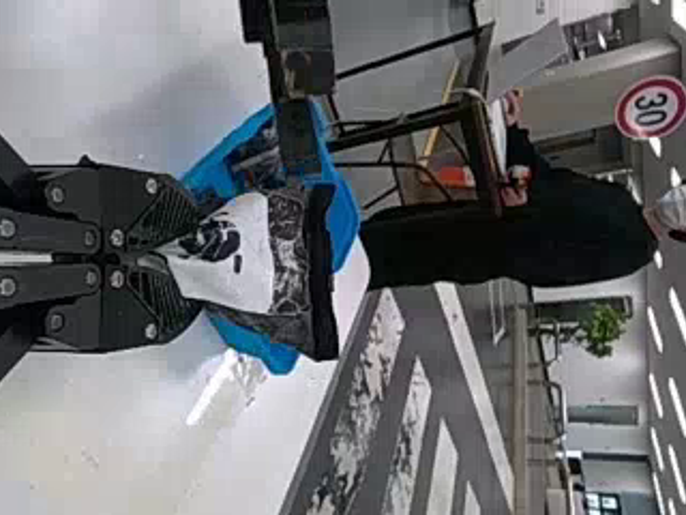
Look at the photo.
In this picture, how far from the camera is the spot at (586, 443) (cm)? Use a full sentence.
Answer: Seen from the camera, the spot at (586, 443) lies at a depth of 777.0 centimeters.
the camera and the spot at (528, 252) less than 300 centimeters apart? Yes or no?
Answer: Yes
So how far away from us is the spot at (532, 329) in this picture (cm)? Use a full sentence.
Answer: The distance between the lens and the spot at (532, 329) is 814.4 centimeters.
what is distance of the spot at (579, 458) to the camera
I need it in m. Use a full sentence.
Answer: Measured from the camera, the spot at (579, 458) is 7.796 meters away.
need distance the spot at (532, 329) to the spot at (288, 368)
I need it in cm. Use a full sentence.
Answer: The direct distance between the spot at (532, 329) and the spot at (288, 368) works out to 844.2 centimeters.
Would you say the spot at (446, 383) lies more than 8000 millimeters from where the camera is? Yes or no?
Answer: No
